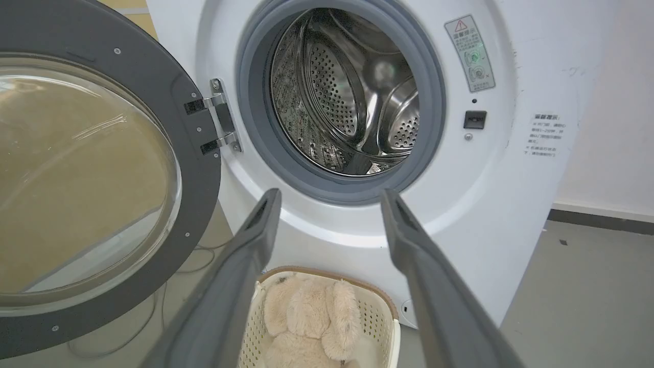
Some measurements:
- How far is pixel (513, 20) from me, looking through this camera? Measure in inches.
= 8.7
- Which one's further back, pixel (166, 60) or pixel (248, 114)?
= pixel (248, 114)
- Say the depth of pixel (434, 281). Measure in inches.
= 2.8
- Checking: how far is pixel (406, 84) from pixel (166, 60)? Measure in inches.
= 20.9
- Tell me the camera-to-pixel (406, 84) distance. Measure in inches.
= 25.2
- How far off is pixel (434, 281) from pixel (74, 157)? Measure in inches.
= 16.6
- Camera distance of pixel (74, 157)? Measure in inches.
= 11.8
